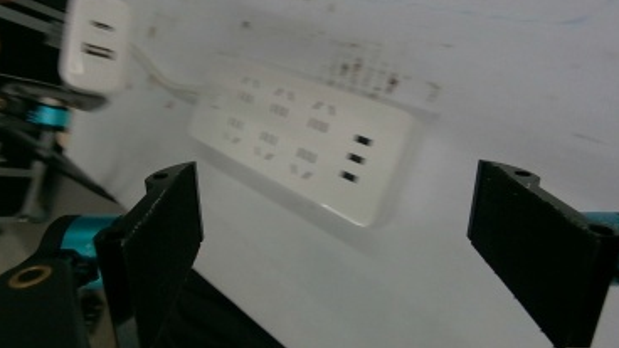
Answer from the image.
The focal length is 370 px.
Q1. Of the two objects the white UGREEN wall charger at (96, 36) and the power strip at (318, 137), which is shorter lengthwise in real life?
A1. the white UGREEN wall charger

Q2. In this photo, which way must the power strip at (318, 137) travel vertically to reach the white UGREEN wall charger at (96, 36): up or down?
A2. up

Q3. Which horizontal direction in the frame leads the power strip at (318, 137) to the white UGREEN wall charger at (96, 36)?
A3. left

Q4. Measured from the camera, is the white UGREEN wall charger at (96, 36) farther or closer than the power strip at (318, 137)?
A4. closer

